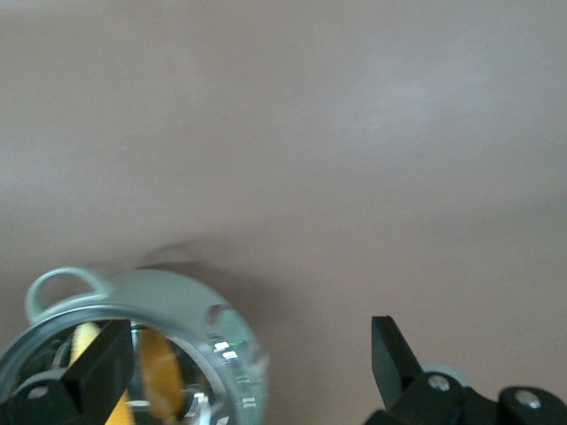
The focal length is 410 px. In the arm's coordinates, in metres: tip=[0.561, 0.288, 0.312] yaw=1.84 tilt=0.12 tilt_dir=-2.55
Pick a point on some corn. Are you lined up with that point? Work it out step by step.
Corn: at (159, 374)
Where the gripper would land: (280, 224)
Offset right in the picture ~ -0.115 m
Offset up in the picture ~ -0.132 m
Picture right, in the arm's axes = (cos(yaw), sin(yaw)) = (cos(1.84), sin(1.84)) = (-0.266, 0.964)
Picture up, in the arm's axes = (-sin(yaw), cos(yaw)) = (-0.964, -0.266)
Move = offset right * picture right + offset up * picture up = -0.115 * (-0.266, 0.964) + (-0.132) * (-0.964, -0.266) = (0.158, -0.076) m
Goal = tip + move = (0.561, 0.288) + (0.158, -0.076) = (0.719, 0.212) m
Distance to move = sqrt(0.158**2 + (-0.076)**2) = 0.175 m
Lined up (within 0.02 m)? 0.175 >= 0.02, so no
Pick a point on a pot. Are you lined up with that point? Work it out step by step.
Pot: at (232, 346)
Where the gripper would land: (280, 224)
Offset right in the picture ~ -0.042 m
Offset up in the picture ~ -0.101 m
Picture right, in the arm's axes = (cos(yaw), sin(yaw)) = (cos(1.84), sin(1.84)) = (-0.266, 0.964)
Picture up, in the arm's axes = (-sin(yaw), cos(yaw)) = (-0.964, -0.266)
Move = offset right * picture right + offset up * picture up = -0.042 * (-0.266, 0.964) + (-0.101) * (-0.964, -0.266) = (0.109, -0.014) m
Goal = tip + move = (0.561, 0.288) + (0.109, -0.014) = (0.670, 0.274) m
Distance to move = sqrt(0.109**2 + (-0.014)**2) = 0.110 m
Lined up (within 0.02 m)? 0.110 >= 0.02, so no
